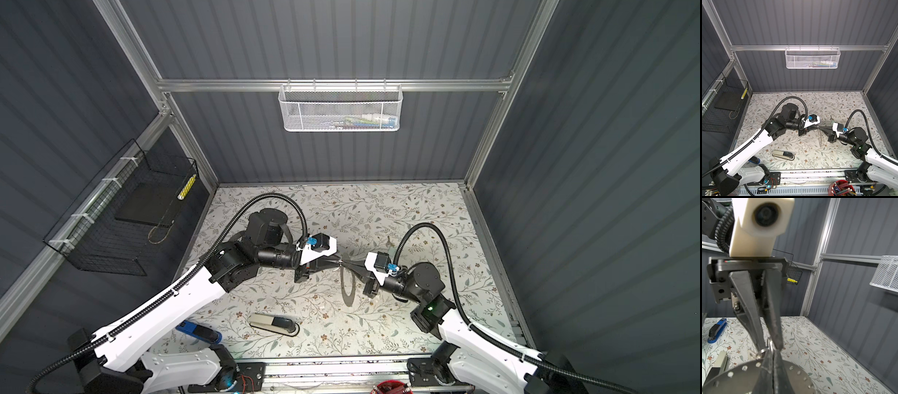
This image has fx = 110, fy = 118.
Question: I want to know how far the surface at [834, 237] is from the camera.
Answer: 0.792 m

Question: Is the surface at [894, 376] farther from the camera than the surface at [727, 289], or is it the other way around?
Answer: the surface at [894, 376]

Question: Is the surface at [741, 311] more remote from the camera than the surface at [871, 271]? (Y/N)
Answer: N

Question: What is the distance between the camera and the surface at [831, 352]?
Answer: 0.628 m

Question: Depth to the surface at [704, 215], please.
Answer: 0.155 m

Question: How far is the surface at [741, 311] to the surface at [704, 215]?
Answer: 0.177 m

